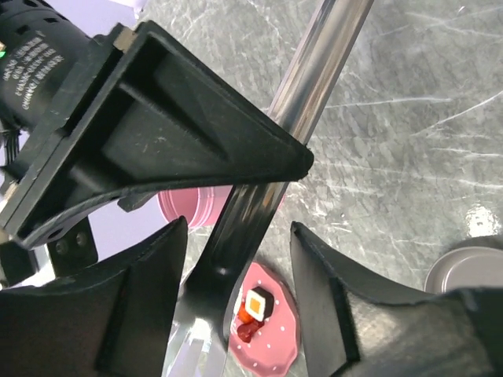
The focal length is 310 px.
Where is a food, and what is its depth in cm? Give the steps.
Pixel: (259, 305)
Opposite edges: (247, 294), (272, 313)
Size in pixels = √((272 - 247)² + (313 - 294)²) = 31 px
True size ≈ 4.9 cm
Depth = focal length · true size / size in pixels = 310 · 4.9 / 31 = 49.0 cm
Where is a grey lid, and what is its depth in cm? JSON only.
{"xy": [474, 266], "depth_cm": 29.3}
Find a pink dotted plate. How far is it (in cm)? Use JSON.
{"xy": [268, 356], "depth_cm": 50.5}
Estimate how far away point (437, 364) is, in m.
0.038
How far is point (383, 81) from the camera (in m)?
0.348
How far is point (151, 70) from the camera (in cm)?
11.9
